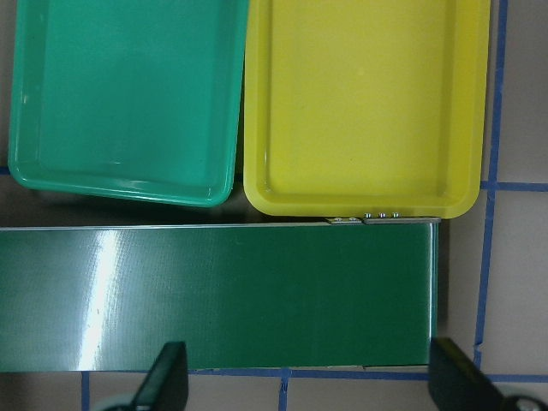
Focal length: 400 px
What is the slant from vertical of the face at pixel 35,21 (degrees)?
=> 33 deg
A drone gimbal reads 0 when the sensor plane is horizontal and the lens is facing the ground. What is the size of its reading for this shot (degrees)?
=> 5 deg
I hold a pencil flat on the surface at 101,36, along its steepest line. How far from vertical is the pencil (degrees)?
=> 90 deg
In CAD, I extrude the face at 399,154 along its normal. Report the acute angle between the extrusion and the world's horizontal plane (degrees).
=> 90 deg
